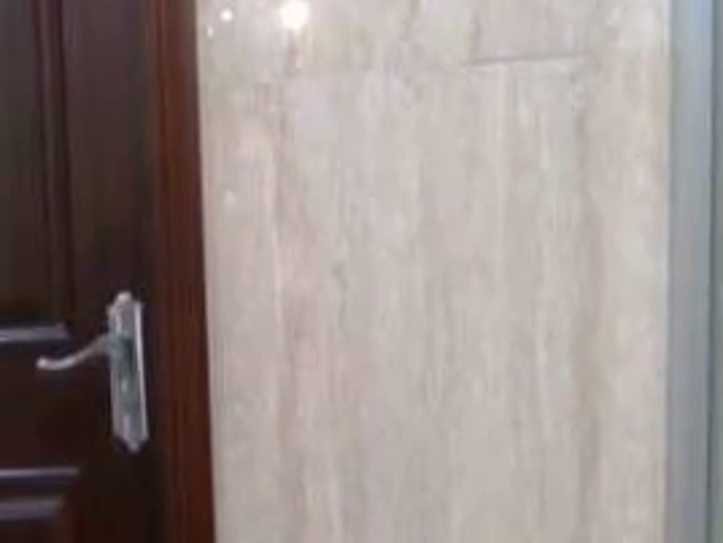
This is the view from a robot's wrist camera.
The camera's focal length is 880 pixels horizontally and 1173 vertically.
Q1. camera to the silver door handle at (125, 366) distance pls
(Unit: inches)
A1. 43.1

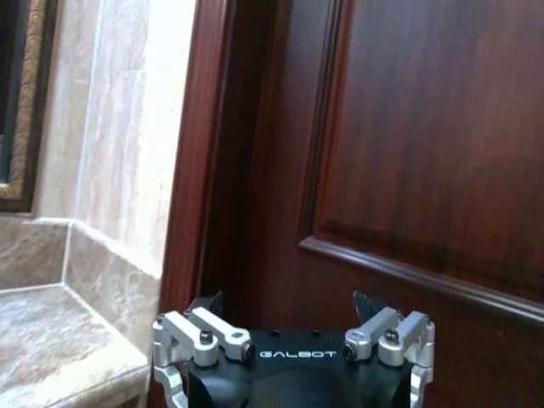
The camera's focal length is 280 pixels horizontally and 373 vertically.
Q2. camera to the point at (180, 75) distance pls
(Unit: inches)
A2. 21.1

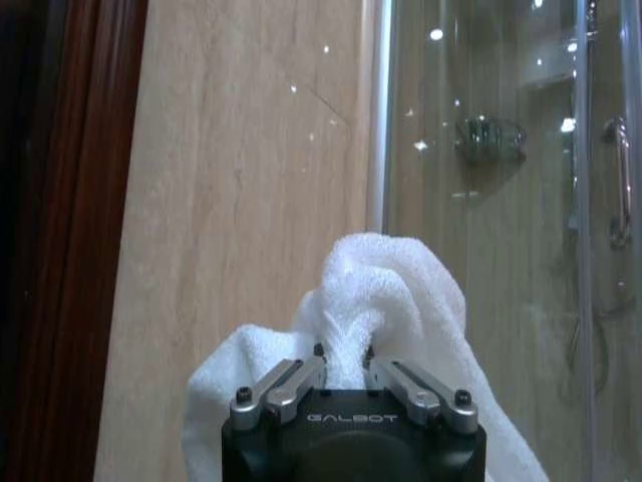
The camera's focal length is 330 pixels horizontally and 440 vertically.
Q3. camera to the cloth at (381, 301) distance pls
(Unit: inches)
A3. 7.8

